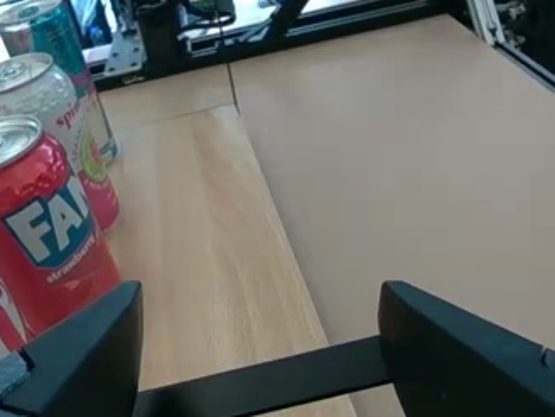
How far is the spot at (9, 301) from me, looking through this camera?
8.0 inches
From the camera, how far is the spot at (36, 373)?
2.5 inches
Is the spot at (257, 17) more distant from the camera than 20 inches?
Yes
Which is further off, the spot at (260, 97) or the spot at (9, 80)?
The spot at (260, 97)
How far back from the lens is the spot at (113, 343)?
3.2 inches
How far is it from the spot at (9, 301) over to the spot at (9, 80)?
6.6 inches
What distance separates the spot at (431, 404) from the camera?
3.5 inches
